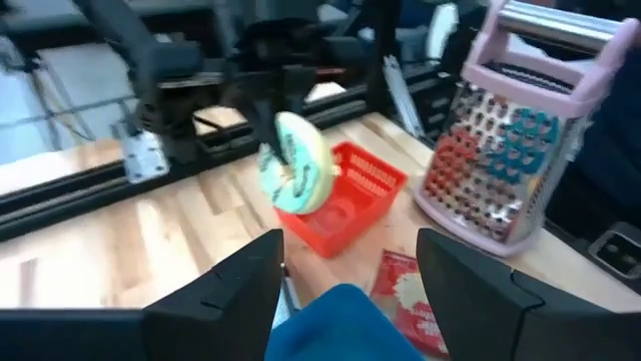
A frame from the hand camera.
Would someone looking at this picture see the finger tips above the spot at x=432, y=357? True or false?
true
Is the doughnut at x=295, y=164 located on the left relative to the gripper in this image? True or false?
true
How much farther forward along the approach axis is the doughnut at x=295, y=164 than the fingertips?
5.9 inches
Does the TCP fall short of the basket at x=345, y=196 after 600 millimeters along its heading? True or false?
false
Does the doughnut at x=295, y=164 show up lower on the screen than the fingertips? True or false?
false
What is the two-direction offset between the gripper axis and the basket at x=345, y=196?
right by 0.8 inches, down by 4.7 inches
